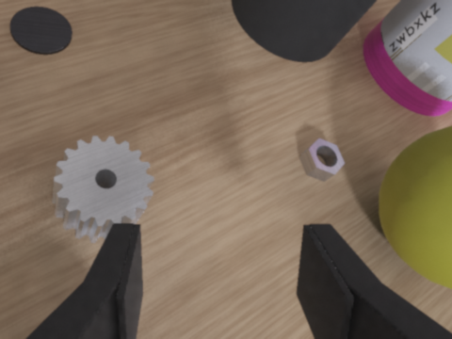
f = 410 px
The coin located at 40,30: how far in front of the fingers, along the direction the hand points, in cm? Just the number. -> 8.3
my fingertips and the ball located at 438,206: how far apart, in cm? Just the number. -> 8.3
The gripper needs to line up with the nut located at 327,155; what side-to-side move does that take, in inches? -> 2.2 to the right
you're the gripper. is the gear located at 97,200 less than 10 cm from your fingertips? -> Yes.
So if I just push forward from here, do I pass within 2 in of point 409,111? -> No.
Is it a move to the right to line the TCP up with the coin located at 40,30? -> No.
